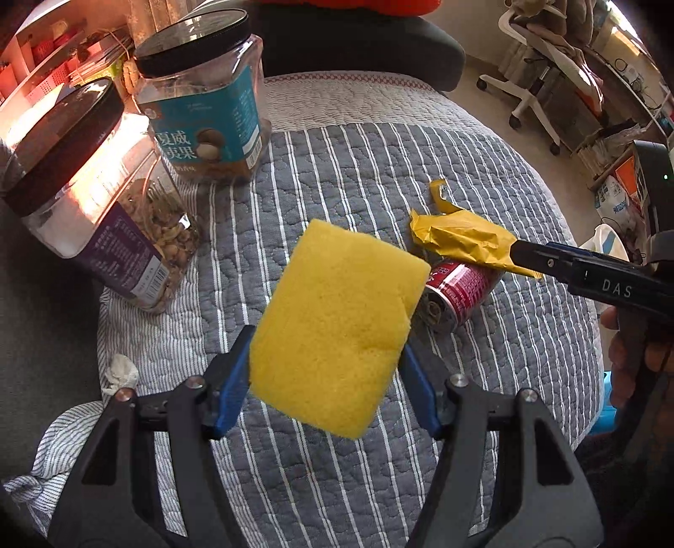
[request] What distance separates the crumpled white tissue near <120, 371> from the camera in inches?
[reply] About 6.1 inches
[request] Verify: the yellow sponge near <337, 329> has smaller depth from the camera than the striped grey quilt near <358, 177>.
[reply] Yes
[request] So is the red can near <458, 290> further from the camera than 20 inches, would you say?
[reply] No
